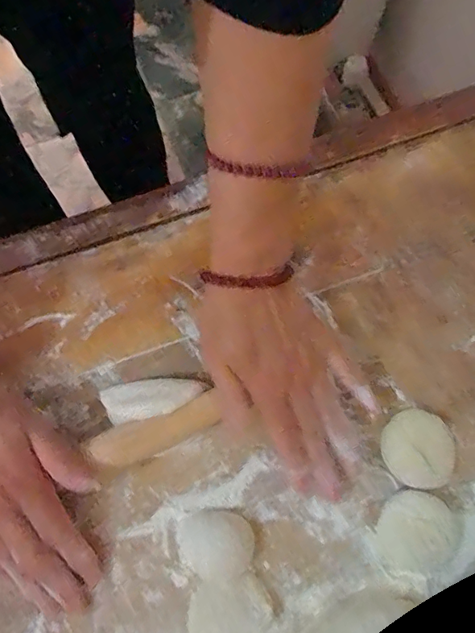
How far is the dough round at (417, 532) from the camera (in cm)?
33.6
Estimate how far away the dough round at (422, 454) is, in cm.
35.1
